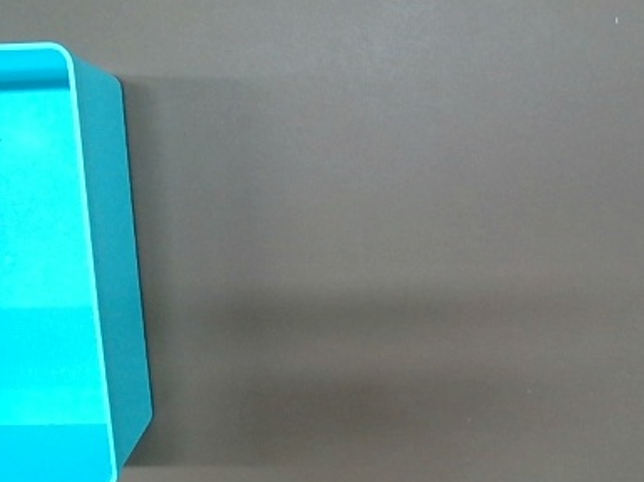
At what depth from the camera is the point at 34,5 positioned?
539mm

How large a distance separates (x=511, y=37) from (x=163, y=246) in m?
0.331

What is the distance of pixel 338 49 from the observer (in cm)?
52.0

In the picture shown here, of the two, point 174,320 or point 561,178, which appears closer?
point 561,178

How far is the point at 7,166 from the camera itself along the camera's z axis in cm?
56.2

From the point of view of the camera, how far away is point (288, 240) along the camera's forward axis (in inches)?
21.52

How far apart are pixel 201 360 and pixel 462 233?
0.250m

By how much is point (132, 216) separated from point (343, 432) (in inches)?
10.23

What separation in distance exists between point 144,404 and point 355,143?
285 mm

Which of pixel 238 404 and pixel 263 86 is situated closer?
pixel 263 86

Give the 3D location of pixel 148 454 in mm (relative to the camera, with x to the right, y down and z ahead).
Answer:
(-157, 193, 589)

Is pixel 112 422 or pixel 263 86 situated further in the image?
pixel 263 86

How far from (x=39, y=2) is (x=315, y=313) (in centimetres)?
33.6

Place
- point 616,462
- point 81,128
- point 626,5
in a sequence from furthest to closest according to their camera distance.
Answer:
point 616,462 > point 626,5 > point 81,128

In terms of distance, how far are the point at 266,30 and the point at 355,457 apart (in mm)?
369

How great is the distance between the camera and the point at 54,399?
0.589 meters

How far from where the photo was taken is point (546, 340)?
21.13 inches

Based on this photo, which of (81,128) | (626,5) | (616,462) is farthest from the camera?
(616,462)

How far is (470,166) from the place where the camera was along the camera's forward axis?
52.3 cm

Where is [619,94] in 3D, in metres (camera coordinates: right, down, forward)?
(0.236, -0.116, 0.502)

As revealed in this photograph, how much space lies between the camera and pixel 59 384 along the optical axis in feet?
1.925

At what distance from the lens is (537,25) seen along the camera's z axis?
19.74 inches

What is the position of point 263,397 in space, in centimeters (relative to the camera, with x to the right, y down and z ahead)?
(-5.1, 13.8, 57.0)
